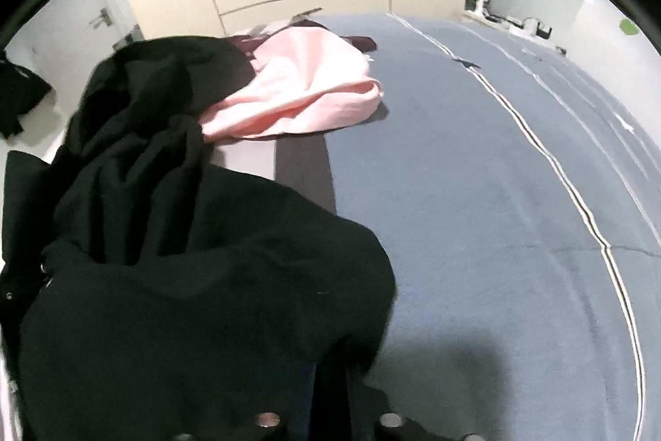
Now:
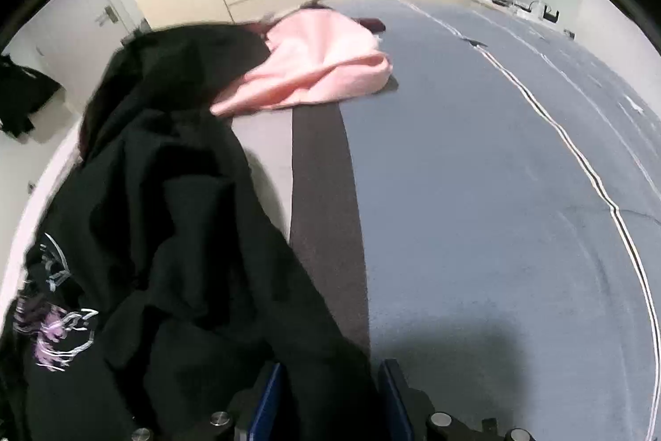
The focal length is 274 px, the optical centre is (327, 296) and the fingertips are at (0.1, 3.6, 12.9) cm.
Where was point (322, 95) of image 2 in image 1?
[308, 124]
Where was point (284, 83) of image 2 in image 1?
[268, 110]
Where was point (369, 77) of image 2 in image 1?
[358, 105]
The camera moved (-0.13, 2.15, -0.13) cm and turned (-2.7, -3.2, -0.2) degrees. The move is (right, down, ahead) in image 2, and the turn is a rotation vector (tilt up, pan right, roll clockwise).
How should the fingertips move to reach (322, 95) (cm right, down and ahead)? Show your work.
In image 1: (308, 124)
Lens distortion: too large to triangulate
Depth by eye ~ 19.5 cm
Right of the camera ~ -0.5 cm
Down from the camera ~ -17.8 cm
Offset = (right, down, depth) - fingertips = (-0.5, -17.8, 19.5) - (0.1, 3.6, 12.9) = (-0.6, -21.4, 6.6) cm
Is that point where the fingertips would close? no
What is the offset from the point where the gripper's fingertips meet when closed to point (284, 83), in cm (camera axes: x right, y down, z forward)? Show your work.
In image 1: (268, 110)
Lens distortion: too large to triangulate
Depth by eye ~ 19.7 cm
Right of the camera ~ -4.1 cm
Down from the camera ~ -19.9 cm
Offset = (right, down, depth) - fingertips = (-4.1, -19.9, 19.7) - (0.1, 3.6, 12.9) = (-4.2, -23.5, 6.8) cm
Is that point where the fingertips would close? no
